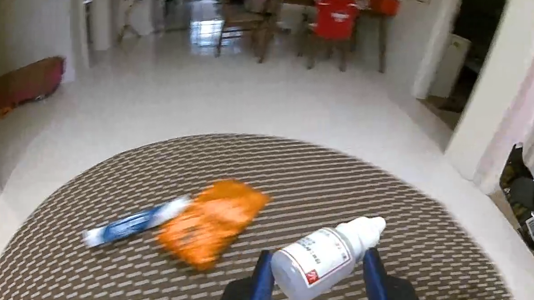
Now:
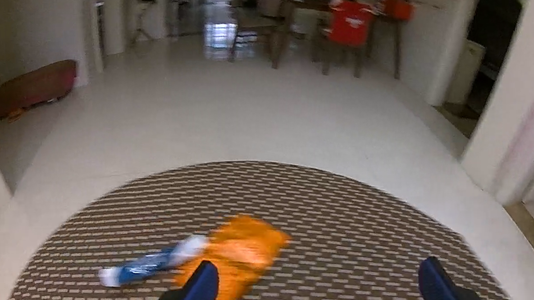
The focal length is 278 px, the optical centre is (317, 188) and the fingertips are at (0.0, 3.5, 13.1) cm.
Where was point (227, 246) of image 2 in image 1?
[210, 205]
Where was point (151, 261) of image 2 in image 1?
[135, 221]
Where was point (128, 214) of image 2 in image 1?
[115, 181]
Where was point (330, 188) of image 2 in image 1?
[312, 157]
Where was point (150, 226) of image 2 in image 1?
[135, 191]
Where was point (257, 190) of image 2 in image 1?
[242, 158]
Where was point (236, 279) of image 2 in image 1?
[216, 236]
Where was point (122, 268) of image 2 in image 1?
[107, 229]
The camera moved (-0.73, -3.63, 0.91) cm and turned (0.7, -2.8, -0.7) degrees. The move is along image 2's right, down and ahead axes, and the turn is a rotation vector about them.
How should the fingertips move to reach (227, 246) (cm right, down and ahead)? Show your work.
Same point in image 1: (210, 205)
Lens distortion: small
Corrected for the turn = (210, 205) rotated by (-0.7, 2.8, 0.7) degrees = (225, 207)
Shift in y = 207 - 246 = -39 px
Pixels from centre = 207 - 188 = 19 px
Depth = (focal length * move down - pixels from centre * move ahead) / shift = (278 * (-3.63) - 19 * 0.91) / (-39) = (-1009.14 - 17.29) / (-39) = -1026.43 / (-39) = 26.3 cm
Right of the camera: about -8.9 cm
Down from the camera: about 5.8 cm
Offset = (right, down, depth) - fingertips = (-8.9, 5.8, 26.3) - (0.0, 3.5, 13.1) = (-8.9, 2.3, 13.2) cm
Is that point where the fingertips would close? no
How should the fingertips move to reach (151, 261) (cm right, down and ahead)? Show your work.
Same point in image 1: (135, 221)
Lens distortion: too large to triangulate
Estimated depth: about 22.4 cm
Right of the camera: about -15.7 cm
Down from the camera: about 7.0 cm
Offset = (right, down, depth) - fingertips = (-15.7, 7.0, 22.4) - (0.0, 3.5, 13.1) = (-15.7, 3.5, 9.3) cm
Is that point where the fingertips would close? no
